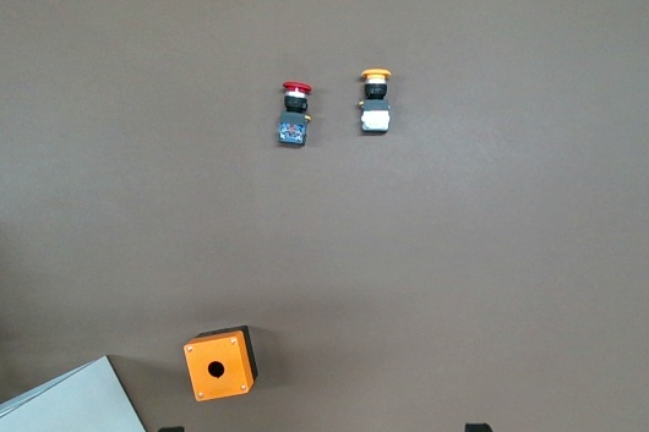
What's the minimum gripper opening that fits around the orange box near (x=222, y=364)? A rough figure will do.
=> 0.08m
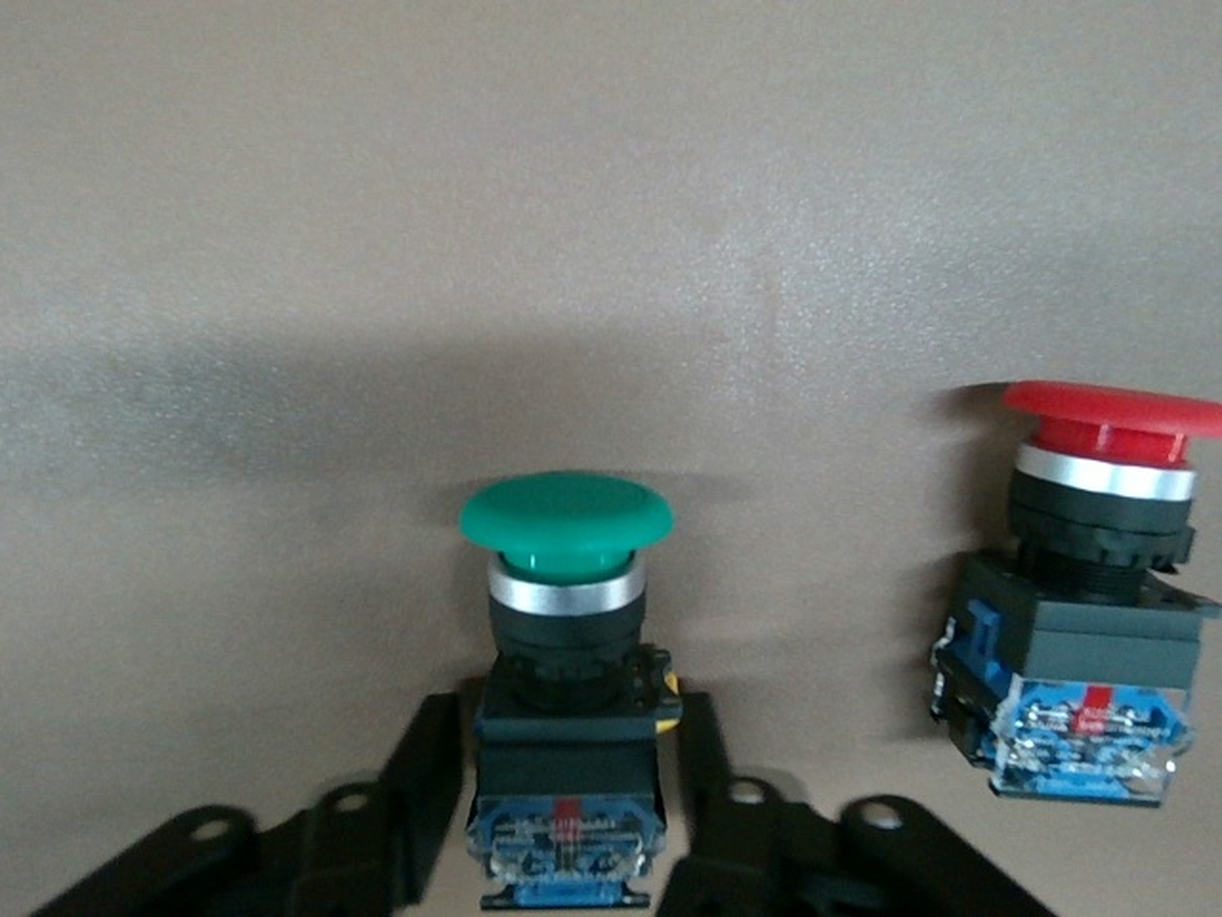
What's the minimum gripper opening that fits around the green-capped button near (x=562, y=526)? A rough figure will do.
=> 0.04m
